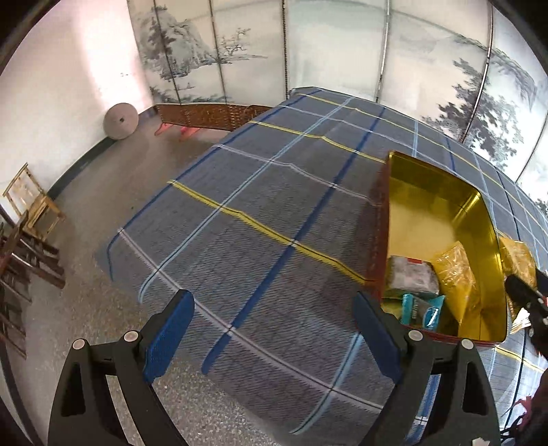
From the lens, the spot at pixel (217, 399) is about 57.3 cm away.
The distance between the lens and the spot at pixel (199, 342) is 16.3 cm.
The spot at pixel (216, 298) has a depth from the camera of 18.7 cm.
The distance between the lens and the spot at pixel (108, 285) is 85.1 cm.
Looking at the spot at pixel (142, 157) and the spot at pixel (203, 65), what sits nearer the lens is the spot at pixel (203, 65).
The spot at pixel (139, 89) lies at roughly 180.2 cm from the camera.
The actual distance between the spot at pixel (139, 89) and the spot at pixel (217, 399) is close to 311.2 cm.
